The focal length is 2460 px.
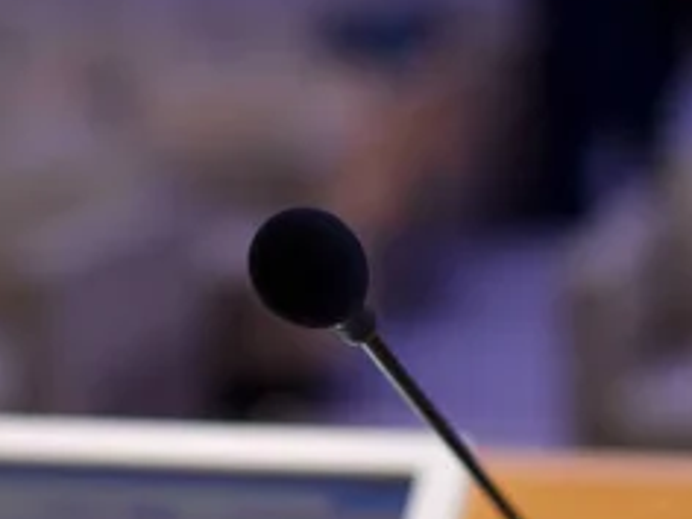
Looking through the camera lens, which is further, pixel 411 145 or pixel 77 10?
pixel 77 10

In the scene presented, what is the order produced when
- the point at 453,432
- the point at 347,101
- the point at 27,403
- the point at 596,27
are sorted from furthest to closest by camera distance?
the point at 596,27, the point at 347,101, the point at 27,403, the point at 453,432

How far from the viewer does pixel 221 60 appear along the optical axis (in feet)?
19.4

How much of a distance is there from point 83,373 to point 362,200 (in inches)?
65.7

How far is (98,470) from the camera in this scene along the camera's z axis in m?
1.24

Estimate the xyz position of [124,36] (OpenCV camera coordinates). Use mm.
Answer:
(-566, -570, 6297)

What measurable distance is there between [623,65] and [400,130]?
1.47 metres

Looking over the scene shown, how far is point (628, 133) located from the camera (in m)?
7.31

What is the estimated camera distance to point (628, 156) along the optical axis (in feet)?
24.3

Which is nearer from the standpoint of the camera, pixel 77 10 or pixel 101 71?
pixel 101 71

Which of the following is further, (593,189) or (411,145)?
(593,189)

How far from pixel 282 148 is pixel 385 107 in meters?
0.89

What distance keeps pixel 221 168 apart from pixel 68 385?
1.27 meters

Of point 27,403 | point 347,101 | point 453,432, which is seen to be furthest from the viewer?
point 347,101

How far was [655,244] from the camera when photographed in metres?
3.95

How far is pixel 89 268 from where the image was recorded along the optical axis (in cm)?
397

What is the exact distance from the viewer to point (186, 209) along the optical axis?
473 cm

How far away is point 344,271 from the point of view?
1.05 metres

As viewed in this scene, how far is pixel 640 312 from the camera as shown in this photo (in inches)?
151

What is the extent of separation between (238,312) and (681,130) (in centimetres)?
379

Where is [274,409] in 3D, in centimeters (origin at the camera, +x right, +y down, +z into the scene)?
(-15, 32, 525)

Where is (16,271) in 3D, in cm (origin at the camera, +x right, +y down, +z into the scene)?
(-54, 2, 404)

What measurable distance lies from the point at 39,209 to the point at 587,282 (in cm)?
110
